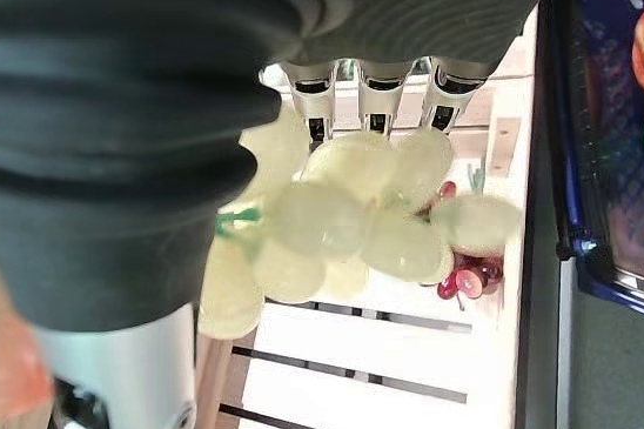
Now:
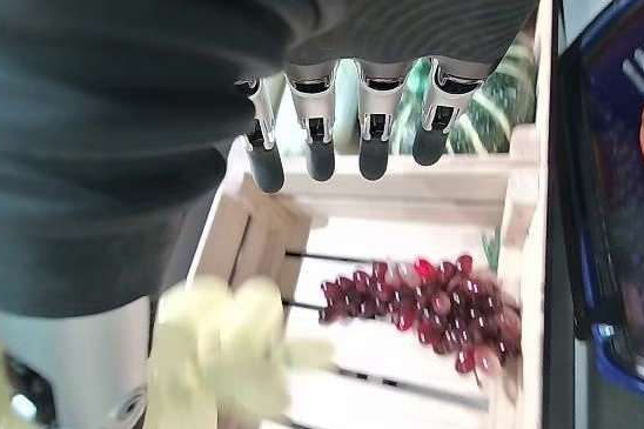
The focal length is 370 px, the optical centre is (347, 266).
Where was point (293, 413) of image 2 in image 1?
[285, 348]
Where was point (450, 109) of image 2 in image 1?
on the gripper
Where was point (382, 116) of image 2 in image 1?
on the gripper
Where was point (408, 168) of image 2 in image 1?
hidden
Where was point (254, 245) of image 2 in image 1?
hidden
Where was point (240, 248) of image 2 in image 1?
hidden
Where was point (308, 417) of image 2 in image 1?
[300, 352]
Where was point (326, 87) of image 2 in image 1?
on the gripper
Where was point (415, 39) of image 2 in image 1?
on the gripper
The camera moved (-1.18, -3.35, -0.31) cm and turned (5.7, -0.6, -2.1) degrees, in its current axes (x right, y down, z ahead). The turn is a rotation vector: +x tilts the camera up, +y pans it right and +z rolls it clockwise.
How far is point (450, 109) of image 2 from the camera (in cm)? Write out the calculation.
Match in image 1: it moves with the camera, so can't triangulate
Estimated depth ≈ 14.9 cm
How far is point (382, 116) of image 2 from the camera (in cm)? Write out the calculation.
Match in image 1: it moves with the camera, so can't triangulate
Estimated depth ≈ 15.5 cm
